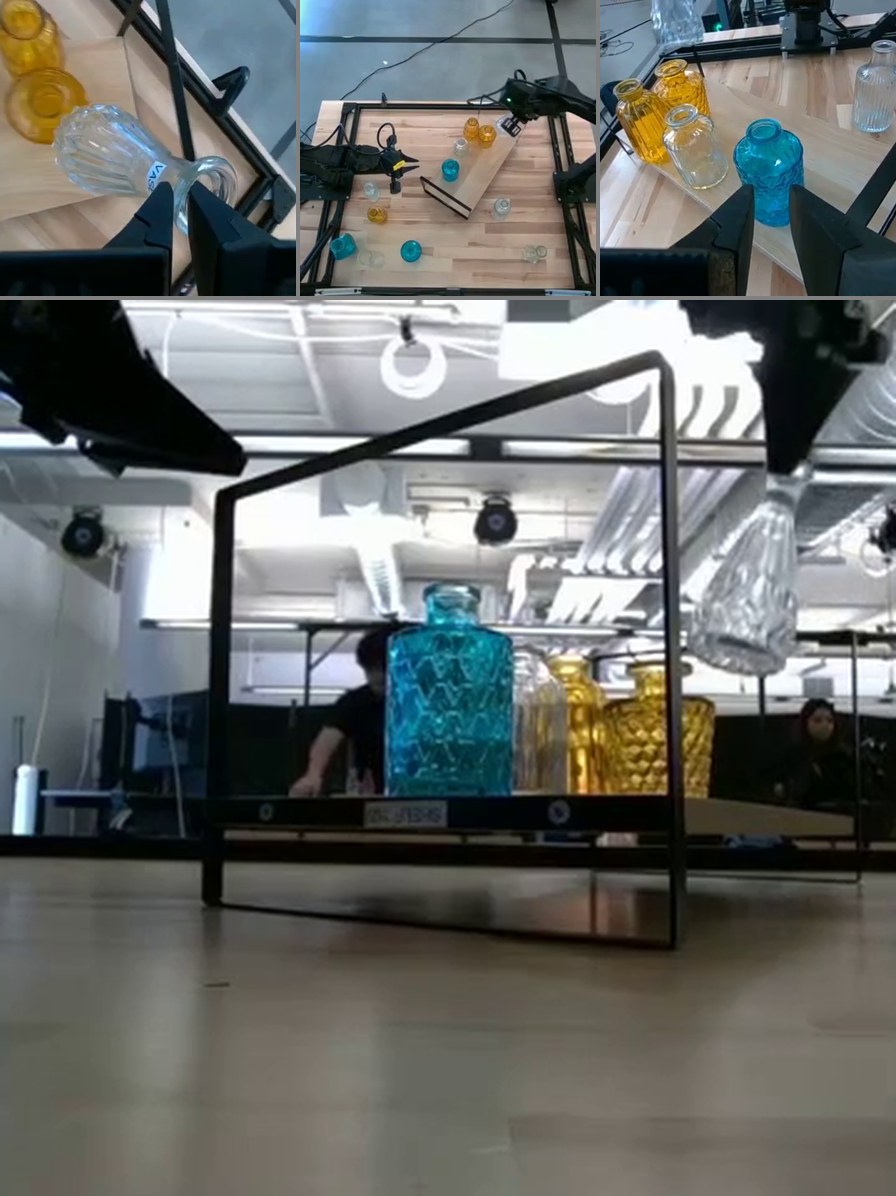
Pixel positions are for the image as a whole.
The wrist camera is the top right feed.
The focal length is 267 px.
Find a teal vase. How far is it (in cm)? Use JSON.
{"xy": [768, 171], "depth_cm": 22.3}
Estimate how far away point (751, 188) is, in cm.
10.0
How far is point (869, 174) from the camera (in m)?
0.302
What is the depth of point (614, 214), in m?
0.382
